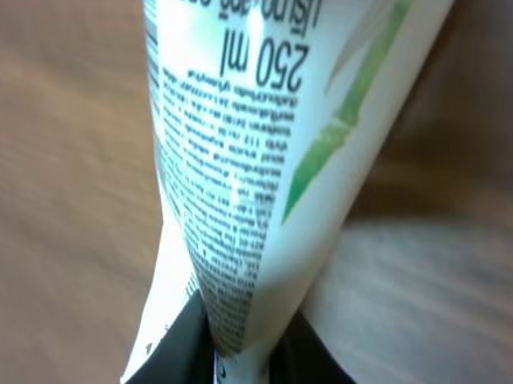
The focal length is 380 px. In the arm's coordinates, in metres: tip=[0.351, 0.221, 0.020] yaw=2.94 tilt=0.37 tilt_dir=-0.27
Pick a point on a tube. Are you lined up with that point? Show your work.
Tube: pixel (289, 44)
Where the gripper would land: (274, 248)
Offset right in the picture ≈ 0.012 m
Offset up in the picture ≈ 0.065 m
Picture right, in the arm's axes = (cos(yaw), sin(yaw)) = (cos(2.94), sin(2.94)) = (-0.980, 0.200)
Picture up, in the arm's axes = (-sin(yaw), cos(yaw)) = (-0.200, -0.980)
Move = offset right × picture right + offset up × picture up = 0.012 × (-0.980, 0.200) + 0.065 × (-0.200, -0.980) = (-0.025, -0.061) m
Goal = tip + move = (0.351, 0.221) + (-0.025, -0.061) = (0.326, 0.160) m
Length of the move = √((-0.025)² + (-0.061)²) = 0.066 m
Lined up (within 0.02 m)? 0.066 ≥ 0.02, so no
